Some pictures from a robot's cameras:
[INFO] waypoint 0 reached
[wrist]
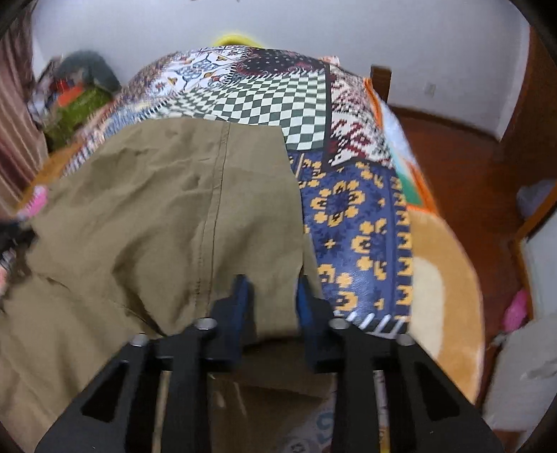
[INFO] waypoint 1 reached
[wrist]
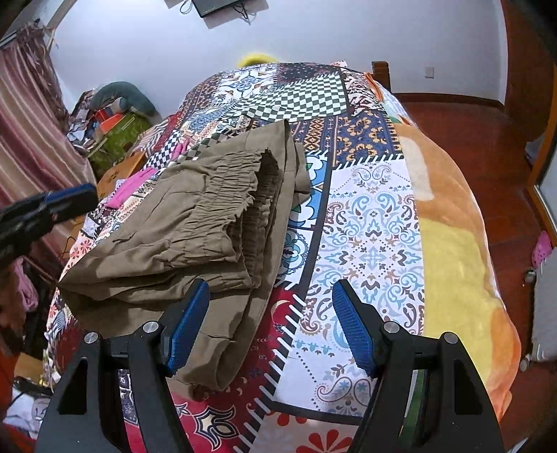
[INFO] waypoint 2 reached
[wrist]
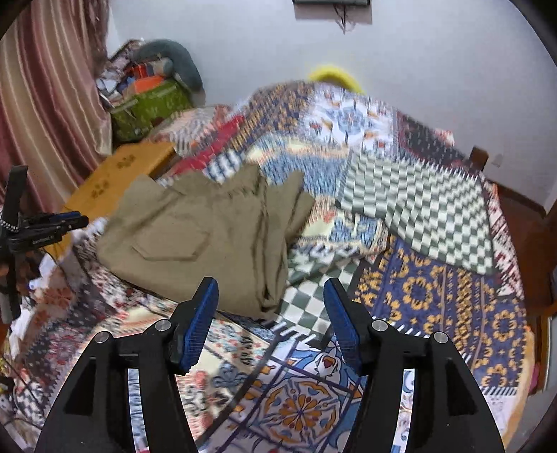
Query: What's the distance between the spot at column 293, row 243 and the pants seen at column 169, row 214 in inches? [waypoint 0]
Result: 3.3 inches
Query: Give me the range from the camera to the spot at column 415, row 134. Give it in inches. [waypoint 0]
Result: 45.7 inches
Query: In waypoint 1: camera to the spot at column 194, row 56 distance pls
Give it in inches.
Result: 43.3 inches
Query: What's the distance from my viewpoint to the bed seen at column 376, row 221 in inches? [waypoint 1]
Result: 8.0 inches
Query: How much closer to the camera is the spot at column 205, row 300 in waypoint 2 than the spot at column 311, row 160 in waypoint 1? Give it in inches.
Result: 8.1 inches
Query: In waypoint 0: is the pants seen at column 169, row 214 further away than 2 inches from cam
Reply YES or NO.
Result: YES
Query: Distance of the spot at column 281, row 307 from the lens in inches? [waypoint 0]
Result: 4.5 inches
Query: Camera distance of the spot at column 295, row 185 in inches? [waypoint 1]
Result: 9.7 inches
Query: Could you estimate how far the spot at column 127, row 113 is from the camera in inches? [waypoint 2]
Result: 41.2 inches
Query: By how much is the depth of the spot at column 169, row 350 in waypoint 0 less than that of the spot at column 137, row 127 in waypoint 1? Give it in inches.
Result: 50.9 inches
